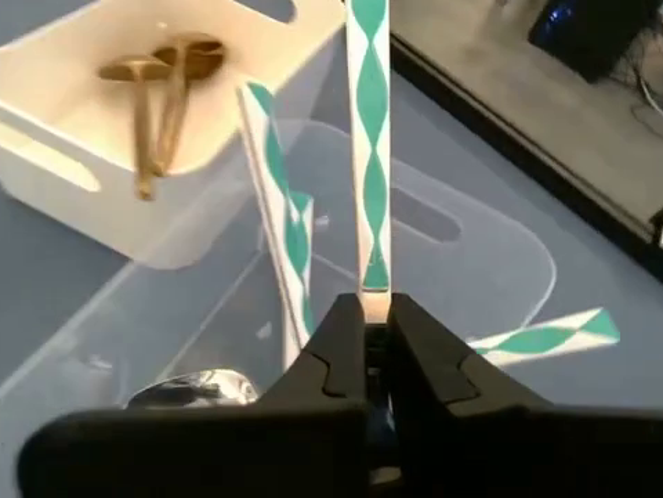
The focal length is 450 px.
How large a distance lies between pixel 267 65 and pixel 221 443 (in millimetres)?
338

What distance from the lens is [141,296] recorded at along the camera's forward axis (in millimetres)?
226

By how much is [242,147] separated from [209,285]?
3.08 inches

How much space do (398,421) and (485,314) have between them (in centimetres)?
14.2

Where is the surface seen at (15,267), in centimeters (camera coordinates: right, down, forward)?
(-15.7, 0.9, 22.0)

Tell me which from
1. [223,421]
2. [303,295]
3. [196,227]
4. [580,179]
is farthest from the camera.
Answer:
[580,179]

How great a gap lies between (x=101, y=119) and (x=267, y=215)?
6.99 inches

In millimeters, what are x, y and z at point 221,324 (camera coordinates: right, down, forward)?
(-56, 38, 226)

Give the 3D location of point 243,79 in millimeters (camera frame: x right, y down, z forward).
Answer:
(-67, -130, 341)

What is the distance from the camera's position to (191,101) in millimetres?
317

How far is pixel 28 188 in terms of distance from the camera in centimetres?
22.5

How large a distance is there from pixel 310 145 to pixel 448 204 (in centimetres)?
7.1

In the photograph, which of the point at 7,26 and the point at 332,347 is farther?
the point at 7,26

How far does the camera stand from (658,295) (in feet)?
1.014

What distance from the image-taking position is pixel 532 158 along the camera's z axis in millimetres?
355

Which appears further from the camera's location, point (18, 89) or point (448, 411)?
point (18, 89)

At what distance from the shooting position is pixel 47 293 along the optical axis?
0.216 meters

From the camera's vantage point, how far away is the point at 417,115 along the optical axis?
0.376 metres

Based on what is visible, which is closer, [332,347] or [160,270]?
[332,347]

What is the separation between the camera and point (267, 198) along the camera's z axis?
179mm

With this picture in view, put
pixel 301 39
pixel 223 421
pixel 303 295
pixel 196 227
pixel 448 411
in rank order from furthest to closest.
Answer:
1. pixel 301 39
2. pixel 196 227
3. pixel 303 295
4. pixel 448 411
5. pixel 223 421

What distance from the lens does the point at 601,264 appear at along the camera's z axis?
1.032 feet

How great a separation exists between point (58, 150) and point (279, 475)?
196 mm
